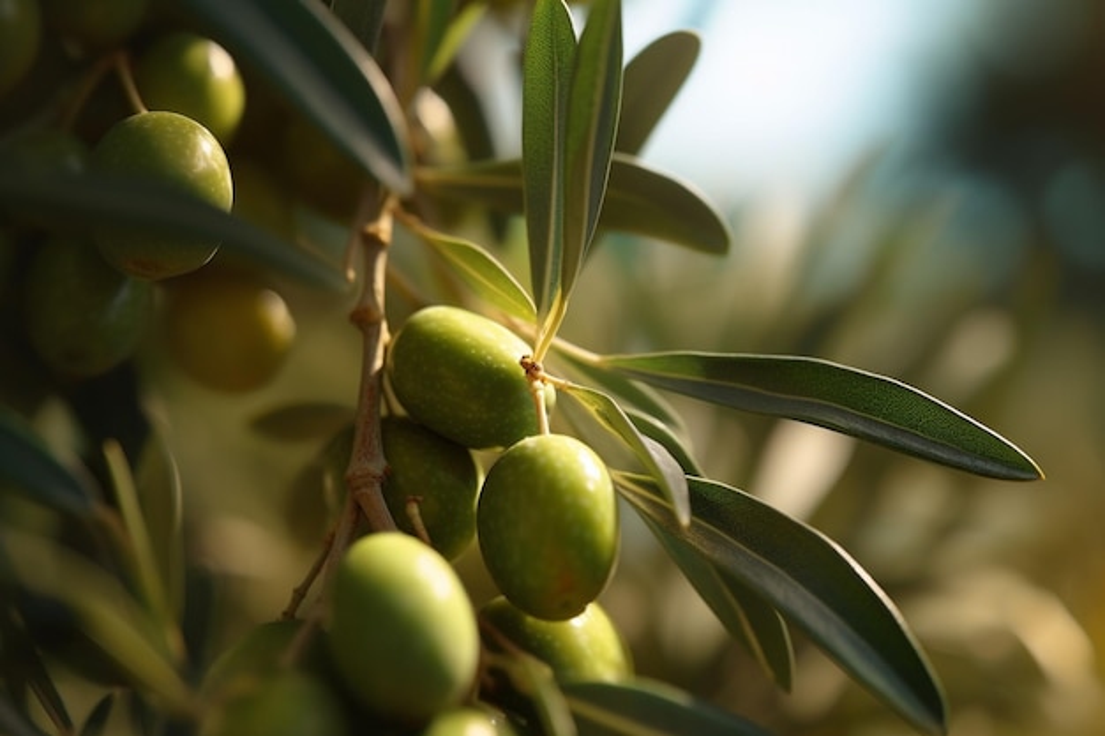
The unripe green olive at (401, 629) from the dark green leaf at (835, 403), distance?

7.4 cm.

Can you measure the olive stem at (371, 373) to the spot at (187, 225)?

6.1 cm.

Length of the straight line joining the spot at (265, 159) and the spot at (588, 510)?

11.3 cm.

